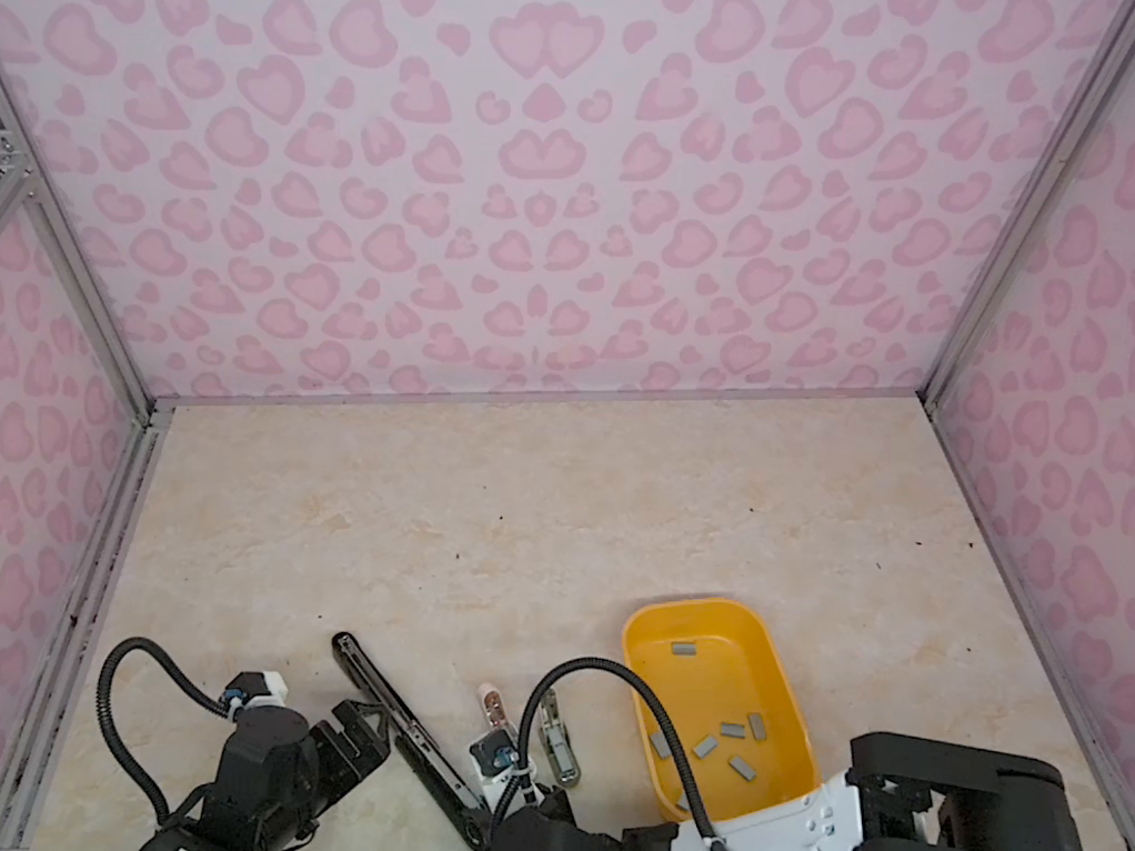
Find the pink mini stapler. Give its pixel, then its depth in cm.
(489, 696), 86.9 cm
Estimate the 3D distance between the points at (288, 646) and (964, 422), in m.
1.004
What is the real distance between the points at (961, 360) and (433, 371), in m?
0.766
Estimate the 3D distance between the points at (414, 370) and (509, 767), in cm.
66.6
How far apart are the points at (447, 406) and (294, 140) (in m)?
0.424
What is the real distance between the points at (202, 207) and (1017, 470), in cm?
110.5
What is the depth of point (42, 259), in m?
1.030
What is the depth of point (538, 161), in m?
0.994
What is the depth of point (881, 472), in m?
1.145
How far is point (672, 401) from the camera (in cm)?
124.0
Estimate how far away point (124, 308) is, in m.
1.144
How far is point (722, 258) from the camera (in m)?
1.093
